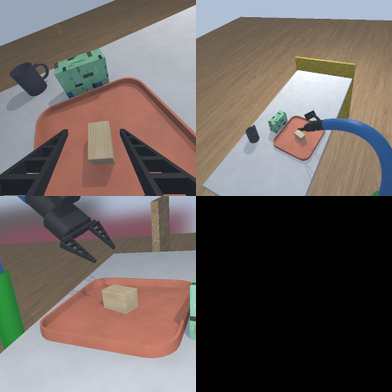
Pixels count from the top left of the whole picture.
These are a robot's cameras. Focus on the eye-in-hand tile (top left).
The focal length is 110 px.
gap fingertips the box at (82, 73) (cm): 18.1
the block at (100, 143) from gripper fingertips (cm): 7.3
forward gap from fingertips along the gripper's axis to the mug at (30, 78) (cm): 21.7
Euclidean distance to the tray at (132, 116) from fingertips (cm): 14.8
sideways move to the mug at (30, 78) (cm; count left as positive): 18.3
